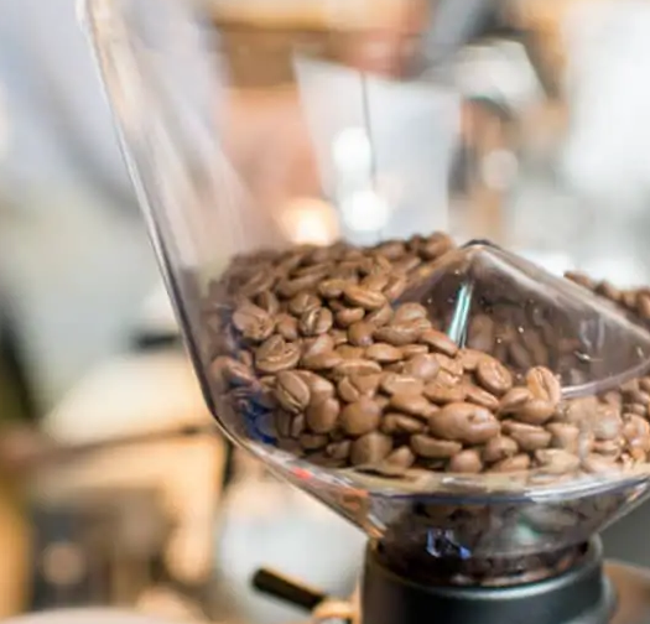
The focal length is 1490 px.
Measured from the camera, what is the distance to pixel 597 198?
3.03ft

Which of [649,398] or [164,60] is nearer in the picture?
[649,398]

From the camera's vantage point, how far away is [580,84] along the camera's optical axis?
3.26ft

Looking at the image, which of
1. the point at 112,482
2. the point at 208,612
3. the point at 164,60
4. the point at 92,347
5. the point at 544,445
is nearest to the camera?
the point at 544,445

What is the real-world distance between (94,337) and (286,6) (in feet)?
2.59

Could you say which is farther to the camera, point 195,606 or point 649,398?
point 195,606

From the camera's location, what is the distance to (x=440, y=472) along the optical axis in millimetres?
436

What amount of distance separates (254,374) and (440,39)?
25cm

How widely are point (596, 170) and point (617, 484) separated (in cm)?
54

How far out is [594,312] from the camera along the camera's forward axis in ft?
1.58

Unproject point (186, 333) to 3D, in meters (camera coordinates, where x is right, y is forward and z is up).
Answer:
(-0.05, 0.55, -0.01)

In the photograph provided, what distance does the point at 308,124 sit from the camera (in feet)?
2.13

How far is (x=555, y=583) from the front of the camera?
0.47m

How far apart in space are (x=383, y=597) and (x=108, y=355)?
34.3 inches

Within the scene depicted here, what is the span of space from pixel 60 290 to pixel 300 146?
2.46 ft

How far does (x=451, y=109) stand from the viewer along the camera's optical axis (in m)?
0.79

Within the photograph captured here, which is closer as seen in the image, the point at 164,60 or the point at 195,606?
the point at 164,60

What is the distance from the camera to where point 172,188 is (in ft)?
1.84

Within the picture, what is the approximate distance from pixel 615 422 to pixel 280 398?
0.34 ft

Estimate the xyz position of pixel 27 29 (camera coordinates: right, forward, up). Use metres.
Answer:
(-0.28, 1.42, 0.27)

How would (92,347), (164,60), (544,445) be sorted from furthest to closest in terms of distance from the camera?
(92,347)
(164,60)
(544,445)

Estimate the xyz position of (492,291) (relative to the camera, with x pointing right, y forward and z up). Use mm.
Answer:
(53, 472, 6)

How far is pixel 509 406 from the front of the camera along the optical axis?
43 centimetres
